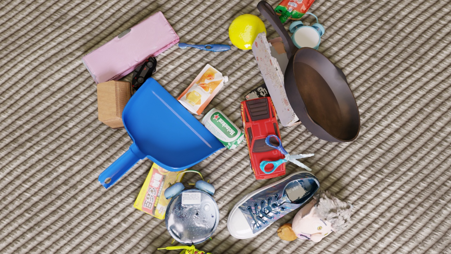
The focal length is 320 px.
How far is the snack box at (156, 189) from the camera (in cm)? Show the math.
Edges: (179, 171), (158, 218)
Actual size ≈ 12.0 cm
Size in pixels = √((179 − 158)² + (218 − 171)²) = 51 px
Distance = focal length × actual size ÷ size in pixels = 320 × 12.0 ÷ 51 = 75.3 cm
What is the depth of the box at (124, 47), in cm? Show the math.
Edges: (90, 74), (169, 24)
Actual size ≈ 23.2 cm
Size in pixels = √((169 − 90)² + (74 − 24)²) = 93 px
Distance = focal length × actual size ÷ size in pixels = 320 × 23.2 ÷ 93 = 79.8 cm
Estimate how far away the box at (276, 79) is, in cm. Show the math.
Edges: (261, 32), (297, 124)
Actual size ≈ 23.0 cm
Size in pixels = √((297 − 261)² + (124 − 32)²) = 99 px
Distance = focal length × actual size ÷ size in pixels = 320 × 23.0 ÷ 99 = 74.3 cm
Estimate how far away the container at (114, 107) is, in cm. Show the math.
Edges: (114, 80), (114, 129)
Actual size ≈ 11.4 cm
Size in pixels = 129 − 80 = 49 px
Distance = focal length × actual size ÷ size in pixels = 320 × 11.4 ÷ 49 = 74.4 cm
